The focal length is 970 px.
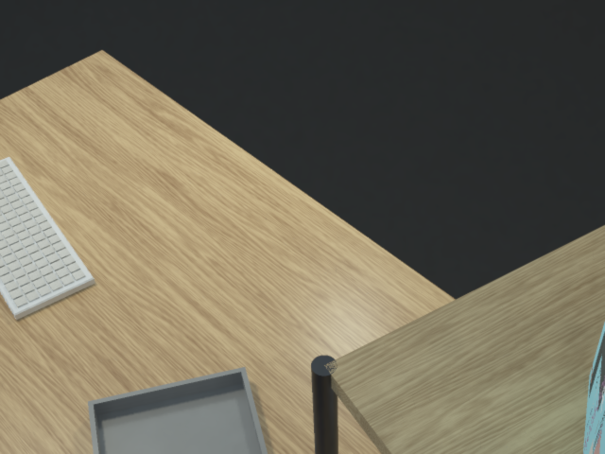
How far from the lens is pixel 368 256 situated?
1.53m

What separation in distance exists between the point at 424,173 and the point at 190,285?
1560 mm

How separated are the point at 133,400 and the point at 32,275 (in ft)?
1.00

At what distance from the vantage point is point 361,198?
2.87 m

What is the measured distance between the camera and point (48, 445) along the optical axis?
1.30 metres

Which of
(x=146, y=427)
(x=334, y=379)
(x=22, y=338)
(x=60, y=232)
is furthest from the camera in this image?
(x=60, y=232)

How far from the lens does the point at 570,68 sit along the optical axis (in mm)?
3295

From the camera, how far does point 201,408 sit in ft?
4.36

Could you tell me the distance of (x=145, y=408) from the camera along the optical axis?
133.1cm

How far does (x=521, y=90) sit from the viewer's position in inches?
126.67

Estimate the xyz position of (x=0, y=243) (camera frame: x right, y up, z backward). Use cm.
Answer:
(-48.4, -2.7, -155.2)

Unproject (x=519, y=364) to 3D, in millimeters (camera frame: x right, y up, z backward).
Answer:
(162, -103, -724)

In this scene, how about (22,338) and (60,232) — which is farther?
(60,232)

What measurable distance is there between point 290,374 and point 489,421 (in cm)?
69.9

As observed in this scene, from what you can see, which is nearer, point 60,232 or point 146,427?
point 146,427

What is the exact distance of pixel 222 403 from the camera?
52.45 inches

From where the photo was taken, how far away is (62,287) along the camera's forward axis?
58.37 inches

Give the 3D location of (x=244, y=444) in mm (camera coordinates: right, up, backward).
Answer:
(-77, -288, -1284)

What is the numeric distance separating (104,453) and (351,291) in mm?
437

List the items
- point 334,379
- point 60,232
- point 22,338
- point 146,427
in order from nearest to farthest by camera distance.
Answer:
1. point 334,379
2. point 146,427
3. point 22,338
4. point 60,232

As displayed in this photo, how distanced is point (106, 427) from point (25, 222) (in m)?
0.43

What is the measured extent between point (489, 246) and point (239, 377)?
1501 mm

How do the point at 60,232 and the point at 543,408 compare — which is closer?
the point at 543,408
